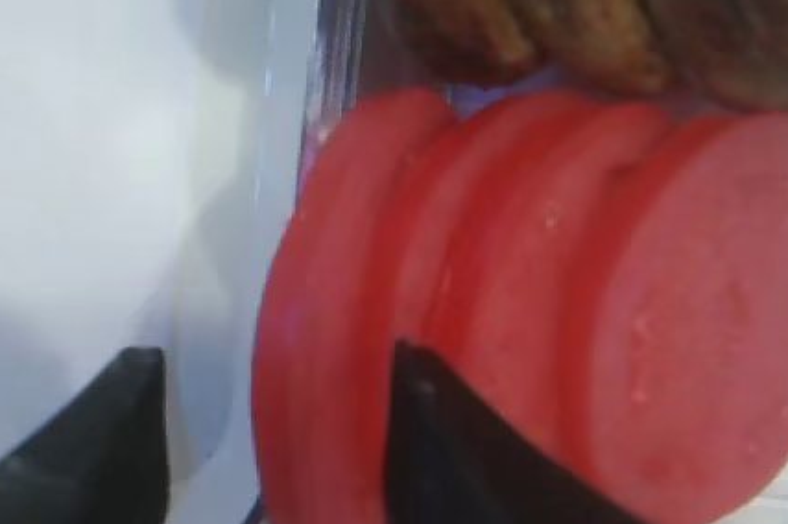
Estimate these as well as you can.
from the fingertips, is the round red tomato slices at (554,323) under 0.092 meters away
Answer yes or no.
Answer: yes
